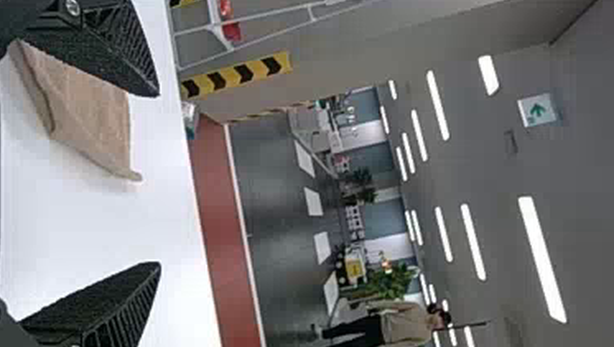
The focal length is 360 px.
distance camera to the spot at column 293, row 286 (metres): 4.4
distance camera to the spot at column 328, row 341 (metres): 5.8
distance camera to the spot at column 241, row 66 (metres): 2.3
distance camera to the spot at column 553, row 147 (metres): 3.0
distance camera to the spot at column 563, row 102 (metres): 2.8
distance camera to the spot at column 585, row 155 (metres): 2.6
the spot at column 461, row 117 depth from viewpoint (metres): 5.2
